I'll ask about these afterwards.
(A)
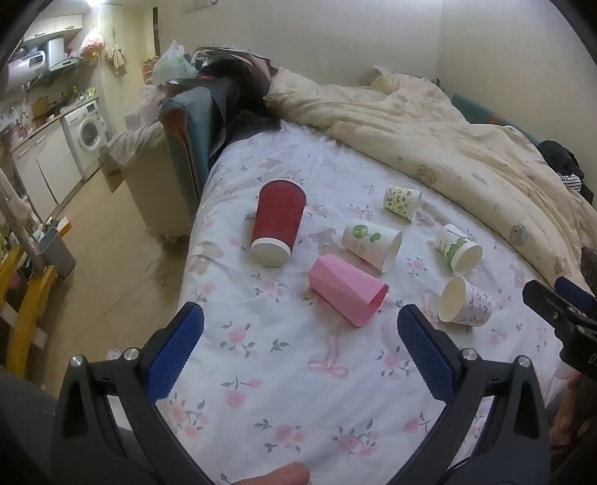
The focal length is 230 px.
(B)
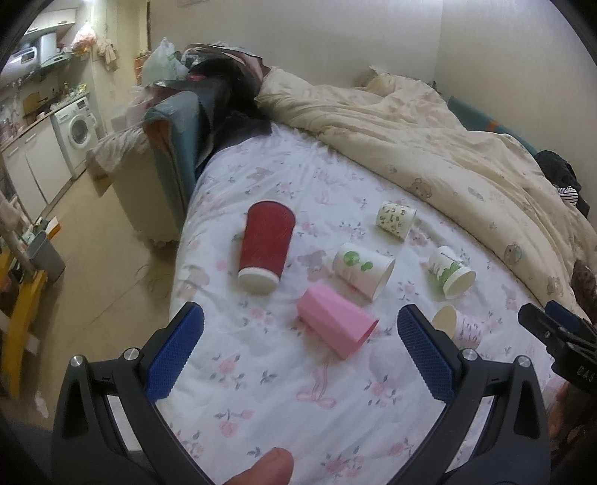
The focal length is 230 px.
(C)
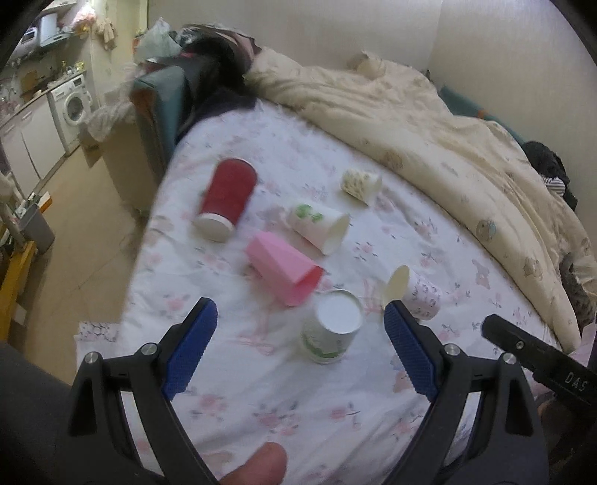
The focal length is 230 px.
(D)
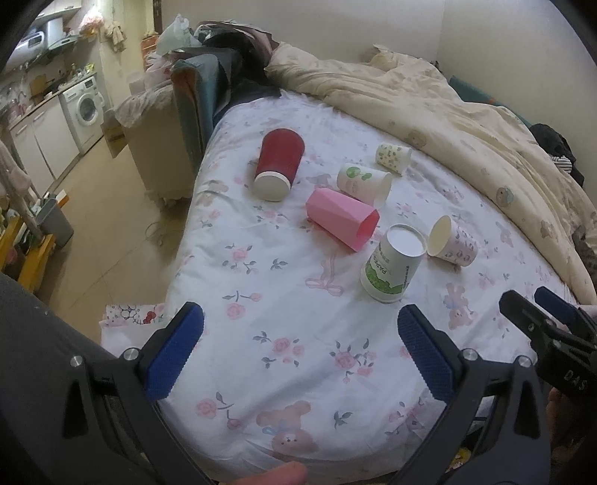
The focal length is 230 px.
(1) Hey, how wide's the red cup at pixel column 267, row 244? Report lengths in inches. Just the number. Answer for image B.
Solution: 2.8
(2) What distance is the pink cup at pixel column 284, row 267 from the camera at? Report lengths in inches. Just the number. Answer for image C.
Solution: 10.6
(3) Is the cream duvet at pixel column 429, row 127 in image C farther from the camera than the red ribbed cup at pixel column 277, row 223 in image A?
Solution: yep
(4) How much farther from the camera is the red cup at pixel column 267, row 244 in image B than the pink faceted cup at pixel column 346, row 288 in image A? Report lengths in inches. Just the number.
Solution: 2.5
